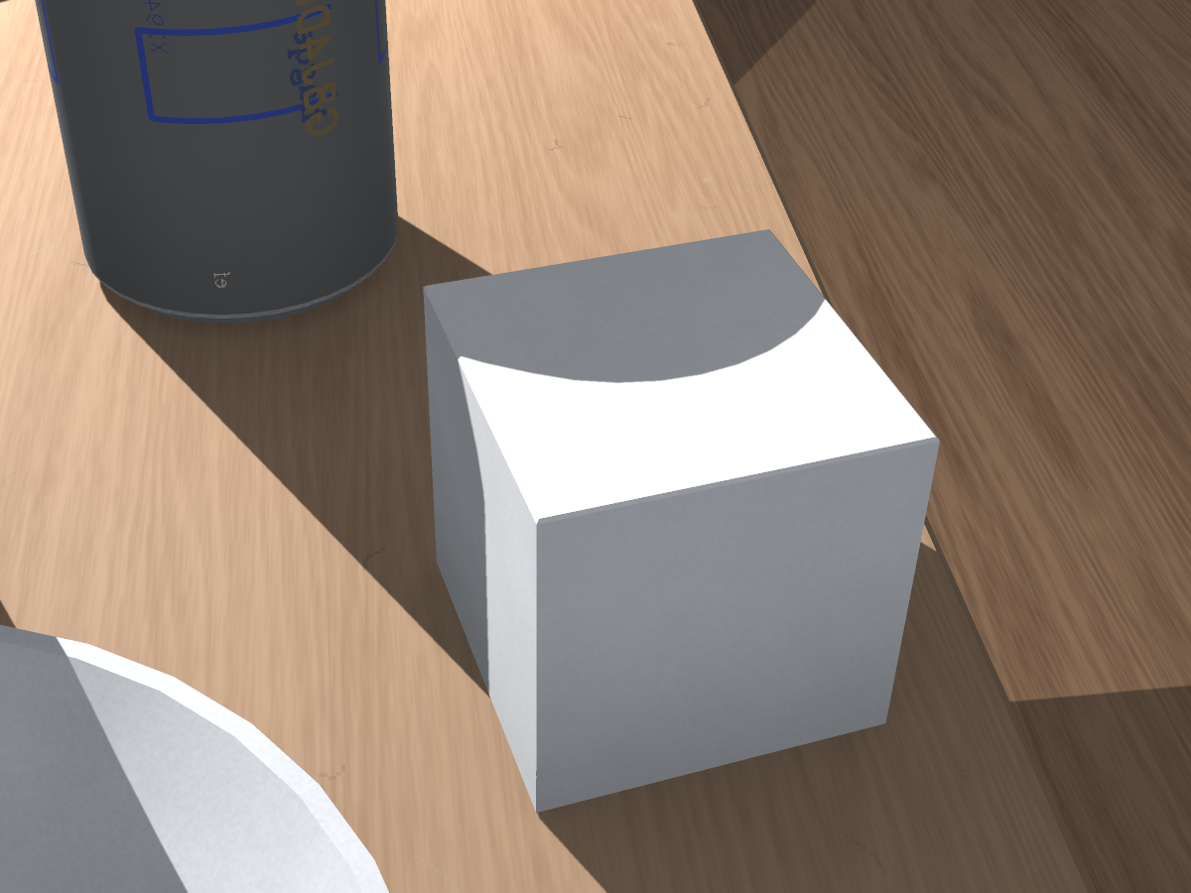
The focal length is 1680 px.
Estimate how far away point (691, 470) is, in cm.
21.7
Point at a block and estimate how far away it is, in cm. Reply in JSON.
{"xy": [670, 510], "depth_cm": 21.5}
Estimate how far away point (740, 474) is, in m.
0.22
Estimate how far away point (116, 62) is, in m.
0.30
